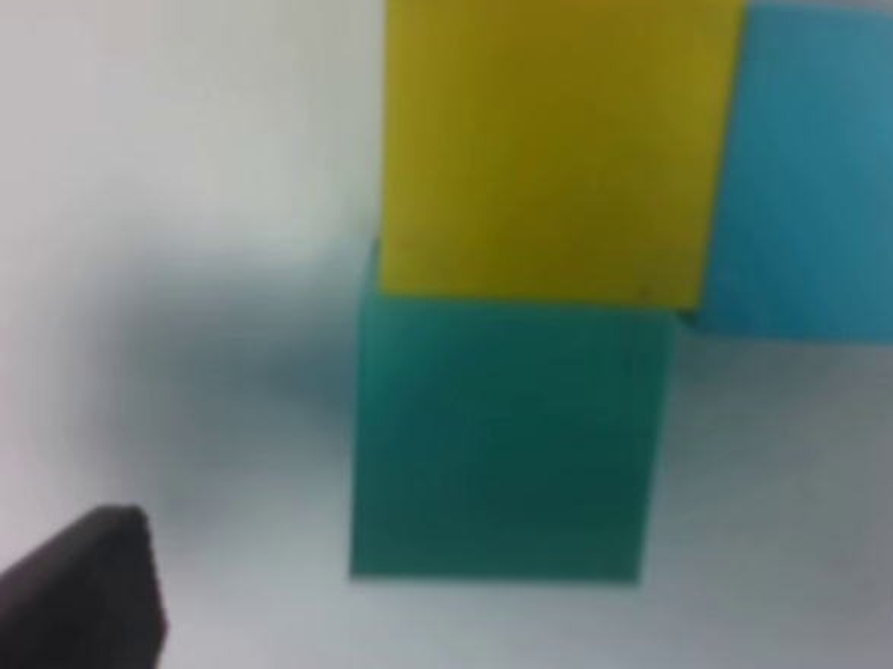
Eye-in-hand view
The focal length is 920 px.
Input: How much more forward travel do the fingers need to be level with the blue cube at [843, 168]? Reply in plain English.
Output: Measured along the approach axis, the fingertips are short of the blue cube at [843, 168] by 17 mm.
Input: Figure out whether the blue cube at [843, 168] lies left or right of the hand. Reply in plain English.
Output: Relative to my fingers, the blue cube at [843, 168] is on my right.
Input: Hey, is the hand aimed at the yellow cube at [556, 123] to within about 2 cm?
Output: no
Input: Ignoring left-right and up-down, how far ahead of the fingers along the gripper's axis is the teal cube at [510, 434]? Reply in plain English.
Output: The approach depth from the fingertips to the teal cube at [510, 434] is about 8 mm.
